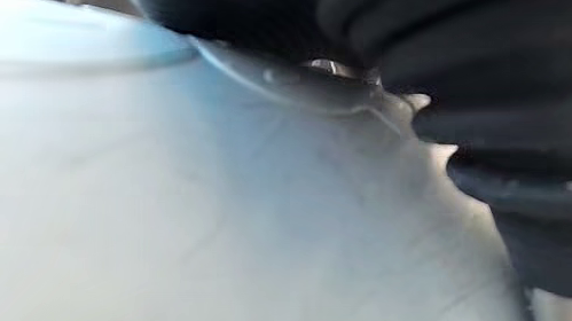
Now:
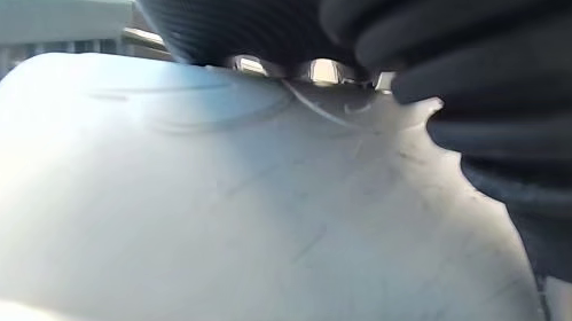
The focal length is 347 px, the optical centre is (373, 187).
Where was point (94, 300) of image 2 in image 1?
out of view
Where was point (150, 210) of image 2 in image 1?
out of view
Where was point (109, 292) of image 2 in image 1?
out of view
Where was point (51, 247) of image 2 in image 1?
out of view
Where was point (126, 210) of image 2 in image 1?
out of view
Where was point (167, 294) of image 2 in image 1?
out of view
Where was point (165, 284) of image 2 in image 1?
out of view
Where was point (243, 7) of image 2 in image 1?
on the gripper
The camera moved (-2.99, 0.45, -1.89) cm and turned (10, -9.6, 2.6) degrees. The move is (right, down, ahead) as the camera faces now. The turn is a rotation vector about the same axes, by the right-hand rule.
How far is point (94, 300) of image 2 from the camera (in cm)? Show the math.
In image 1: out of view, so can't triangulate
Depth by eye: about 7.7 cm
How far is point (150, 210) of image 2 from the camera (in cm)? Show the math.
In image 1: out of view, so can't triangulate
Depth by eye: about 8.5 cm
